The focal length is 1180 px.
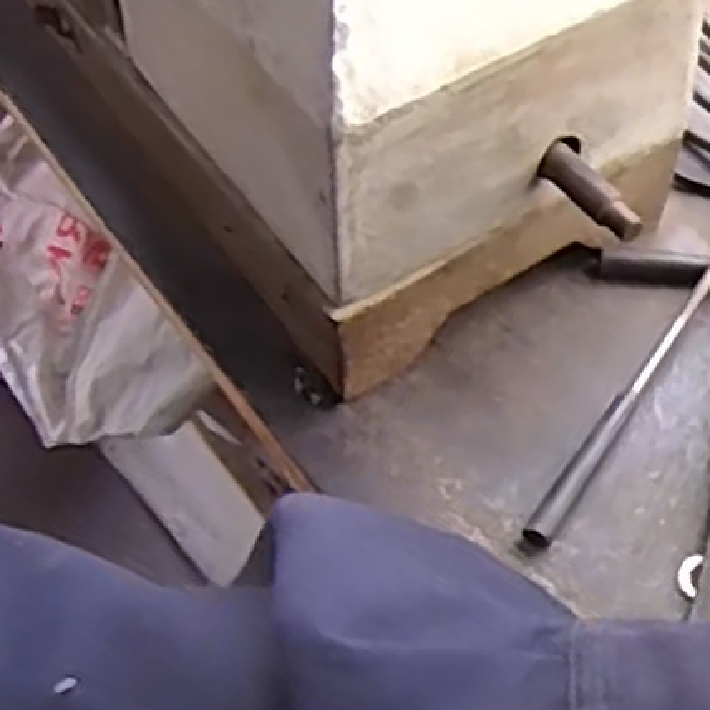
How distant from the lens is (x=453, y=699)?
247mm

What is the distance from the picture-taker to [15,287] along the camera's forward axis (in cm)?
78.6

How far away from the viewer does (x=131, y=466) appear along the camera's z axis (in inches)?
48.50

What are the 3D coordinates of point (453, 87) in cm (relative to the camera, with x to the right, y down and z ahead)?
(2.7, -7.4, 32.6)

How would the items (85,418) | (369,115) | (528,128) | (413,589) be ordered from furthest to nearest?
(85,418)
(528,128)
(369,115)
(413,589)

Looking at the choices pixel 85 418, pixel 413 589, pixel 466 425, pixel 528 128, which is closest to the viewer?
pixel 413 589

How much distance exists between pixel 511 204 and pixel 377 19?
8.9 centimetres

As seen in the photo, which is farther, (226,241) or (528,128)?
(226,241)

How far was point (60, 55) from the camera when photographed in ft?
1.646

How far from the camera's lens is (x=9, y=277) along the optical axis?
781 millimetres

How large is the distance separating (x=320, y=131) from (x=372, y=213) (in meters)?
0.036

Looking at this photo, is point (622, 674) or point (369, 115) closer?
point (622, 674)

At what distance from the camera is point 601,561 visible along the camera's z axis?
0.360 m

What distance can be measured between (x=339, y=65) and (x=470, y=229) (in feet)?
0.274

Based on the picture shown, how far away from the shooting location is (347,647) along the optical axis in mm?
251

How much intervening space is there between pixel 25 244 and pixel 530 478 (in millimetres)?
505

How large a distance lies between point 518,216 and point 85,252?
498mm

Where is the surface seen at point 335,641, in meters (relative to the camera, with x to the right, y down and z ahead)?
(-0.004, 0.060, 0.251)

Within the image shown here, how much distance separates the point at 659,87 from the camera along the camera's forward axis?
37.5cm

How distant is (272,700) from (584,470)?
0.151m

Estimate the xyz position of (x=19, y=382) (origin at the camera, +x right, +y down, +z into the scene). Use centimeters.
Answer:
(-20.1, 1.6, 72.1)

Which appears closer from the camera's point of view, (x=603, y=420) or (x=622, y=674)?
(x=622, y=674)

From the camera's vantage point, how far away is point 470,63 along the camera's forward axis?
0.324m
